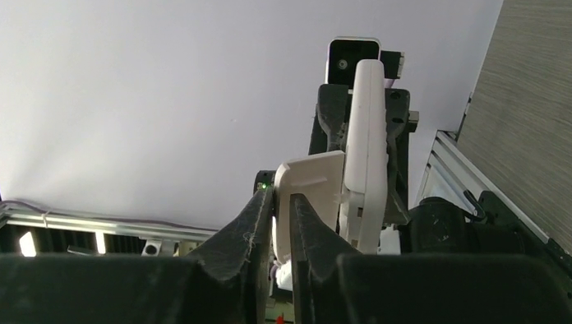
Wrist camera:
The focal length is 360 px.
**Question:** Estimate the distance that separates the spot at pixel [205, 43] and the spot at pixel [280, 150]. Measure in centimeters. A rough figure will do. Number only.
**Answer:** 25

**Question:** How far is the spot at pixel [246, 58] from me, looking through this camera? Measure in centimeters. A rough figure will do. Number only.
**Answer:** 65

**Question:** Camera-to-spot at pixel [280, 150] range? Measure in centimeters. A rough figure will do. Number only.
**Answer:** 73

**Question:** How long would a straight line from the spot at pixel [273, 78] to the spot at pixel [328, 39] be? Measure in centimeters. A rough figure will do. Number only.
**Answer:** 12

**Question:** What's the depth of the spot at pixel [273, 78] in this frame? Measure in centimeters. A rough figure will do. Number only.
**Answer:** 67

